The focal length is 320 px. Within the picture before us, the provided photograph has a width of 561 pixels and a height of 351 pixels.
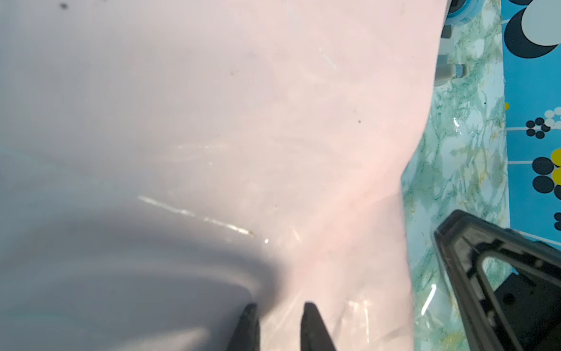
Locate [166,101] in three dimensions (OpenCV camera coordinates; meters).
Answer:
(-0.026, -0.016, 0.071)

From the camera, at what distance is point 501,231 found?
0.124 m

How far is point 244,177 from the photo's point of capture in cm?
8.6

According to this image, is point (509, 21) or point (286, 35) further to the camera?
point (509, 21)

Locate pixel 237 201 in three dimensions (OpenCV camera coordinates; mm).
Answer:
(-11, 6, 87)

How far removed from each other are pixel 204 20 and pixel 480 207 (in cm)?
46.9

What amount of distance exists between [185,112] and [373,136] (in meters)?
0.064

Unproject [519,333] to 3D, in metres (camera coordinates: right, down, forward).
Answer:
(0.103, 0.063, 0.147)

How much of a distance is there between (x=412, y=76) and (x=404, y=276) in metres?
0.077

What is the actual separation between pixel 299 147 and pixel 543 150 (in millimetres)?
599

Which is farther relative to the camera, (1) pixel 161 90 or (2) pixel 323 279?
(2) pixel 323 279

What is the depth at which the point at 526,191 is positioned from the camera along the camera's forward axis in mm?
549

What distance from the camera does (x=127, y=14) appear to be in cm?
6.2

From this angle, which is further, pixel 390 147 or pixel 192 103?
pixel 390 147

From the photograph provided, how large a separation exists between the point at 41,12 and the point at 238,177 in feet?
0.173

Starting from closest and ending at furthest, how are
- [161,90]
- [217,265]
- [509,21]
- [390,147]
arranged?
[161,90] → [217,265] → [390,147] → [509,21]

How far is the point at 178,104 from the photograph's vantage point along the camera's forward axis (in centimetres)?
7.2

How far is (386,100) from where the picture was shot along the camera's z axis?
0.105 metres

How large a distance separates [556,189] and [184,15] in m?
0.651

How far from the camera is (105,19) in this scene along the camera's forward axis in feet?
0.198

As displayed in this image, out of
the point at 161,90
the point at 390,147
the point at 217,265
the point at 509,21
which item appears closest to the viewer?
the point at 161,90

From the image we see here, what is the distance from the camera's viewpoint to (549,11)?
0.469 metres

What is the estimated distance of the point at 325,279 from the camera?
4.55 inches
